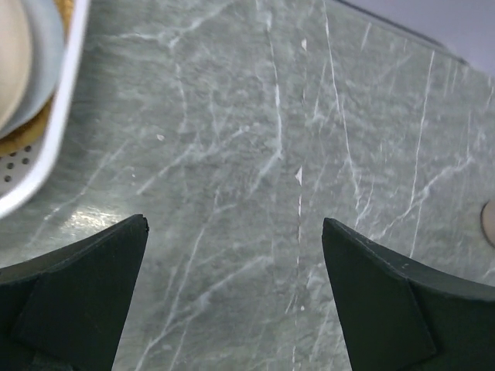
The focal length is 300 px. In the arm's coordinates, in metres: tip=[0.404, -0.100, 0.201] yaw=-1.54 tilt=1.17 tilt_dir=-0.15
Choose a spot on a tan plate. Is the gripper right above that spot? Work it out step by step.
Tan plate: pixel (16, 42)
Where the gripper would land: (172, 244)
Error right in the picture: about -0.129 m
Error up in the picture: about 0.121 m
Picture right, in the arm's axes = (cos(yaw), sin(yaw)) = (cos(-1.54), sin(-1.54)) = (0.031, -1.000)
Picture up, in the arm's axes = (-sin(yaw), cos(yaw)) = (1.000, 0.031)
Move = error right * picture right + error up * picture up = -0.129 * (0.031, -1.000) + 0.121 * (1.000, 0.031) = (0.117, 0.133) m
Target = tip + move = (0.404, -0.100) + (0.117, 0.133) = (0.521, 0.033) m
Length of the move = sqrt(0.117^2 + 0.133^2) = 0.177 m
Lined up (within 0.02 m)? 0.177 >= 0.02, so no
